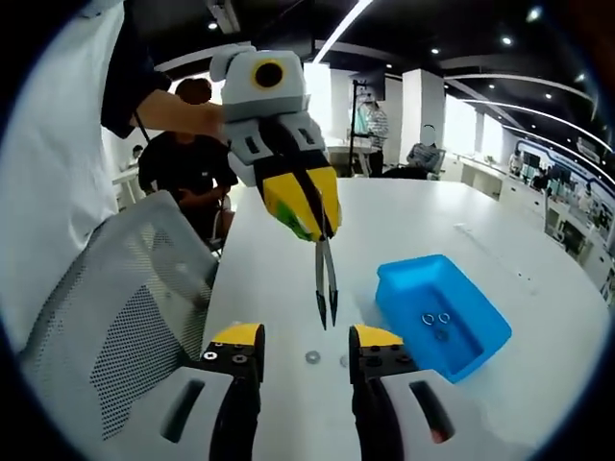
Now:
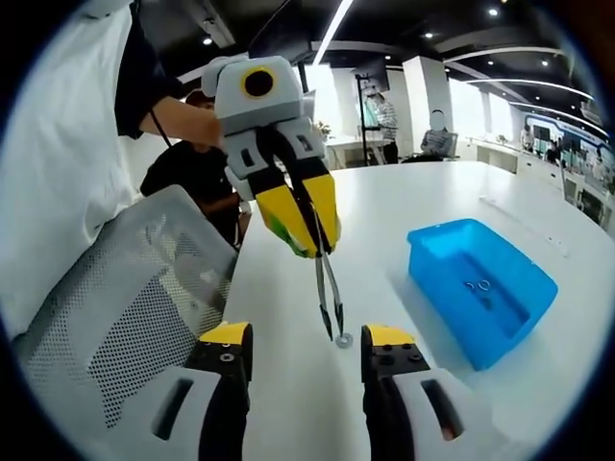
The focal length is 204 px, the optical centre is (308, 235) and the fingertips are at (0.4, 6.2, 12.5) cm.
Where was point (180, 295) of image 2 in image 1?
[165, 302]
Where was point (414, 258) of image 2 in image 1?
[381, 289]
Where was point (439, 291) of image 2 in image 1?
[400, 321]
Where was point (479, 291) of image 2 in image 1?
[439, 323]
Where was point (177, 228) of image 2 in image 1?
[161, 233]
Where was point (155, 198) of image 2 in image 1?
[141, 203]
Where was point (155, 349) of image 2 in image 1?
[145, 355]
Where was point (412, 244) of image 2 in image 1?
[381, 277]
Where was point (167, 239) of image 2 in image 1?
[152, 244]
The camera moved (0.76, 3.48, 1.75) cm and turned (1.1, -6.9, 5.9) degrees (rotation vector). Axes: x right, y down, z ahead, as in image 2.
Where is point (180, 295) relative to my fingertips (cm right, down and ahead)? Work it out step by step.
Match in image 1: (165, 302)
Lens distortion: too large to triangulate
Estimated depth: about 20.3 cm
Right of the camera: about -15.6 cm
Down from the camera: about 7.3 cm
From the fingertips = (right, down, depth) - fingertips = (-15.6, 7.3, 20.3) - (0.4, 6.2, 12.5) = (-16.0, 1.1, 7.8) cm
Between the fingers? no
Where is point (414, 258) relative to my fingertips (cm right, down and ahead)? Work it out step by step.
Match in image 1: (381, 289)
Lens distortion: small
With the camera's turn undone = (381, 289) rotated by (-1.1, 6.9, -5.9) degrees = (416, 287)
Shift in y = 287 - 258 = 29 px
Pixels from centre = 287 - 235 = 52 px
Depth = (focal length * move down - pixels from centre * move ahead) / shift = (204 * 3.48 - 52 * 1.75) / 29 = (709.92 - 91) / 29 = 618.92 / 29 = 21.3 cm
Right of the camera: about 12.3 cm
Down from the camera: about 2.8 cm
From the fingertips = (right, down, depth) - fingertips = (12.3, 2.8, 21.3) - (0.4, 6.2, 12.5) = (11.9, -3.4, 8.8) cm
Between the fingers? no
